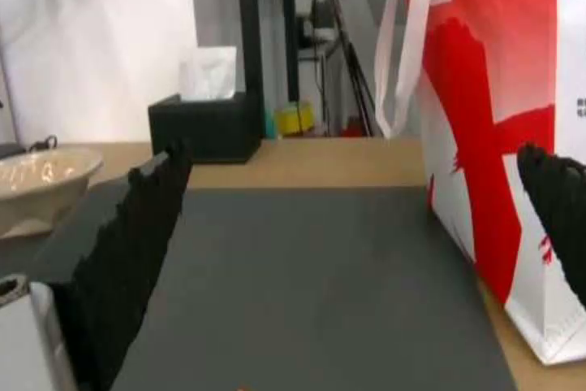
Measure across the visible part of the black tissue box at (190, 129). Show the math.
Real size ≈ 22.9 cm
Edge pixels: (150, 131), (262, 126)
Apparent size = √((262 − 150)² + (131 − 126)²) = 112 px
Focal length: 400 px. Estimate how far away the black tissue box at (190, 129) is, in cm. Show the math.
Depth = focal length × real size ÷ apparent size = 400 × 22.9 ÷ 112 = 81.8 cm
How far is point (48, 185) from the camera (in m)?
0.523
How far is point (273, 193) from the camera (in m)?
0.649
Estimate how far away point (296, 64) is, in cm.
159.0
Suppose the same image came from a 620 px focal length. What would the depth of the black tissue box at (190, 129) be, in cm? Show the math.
Depth = focal length × real size ÷ apparent size = 620 × 22.9 ÷ 112 = 126.8 cm
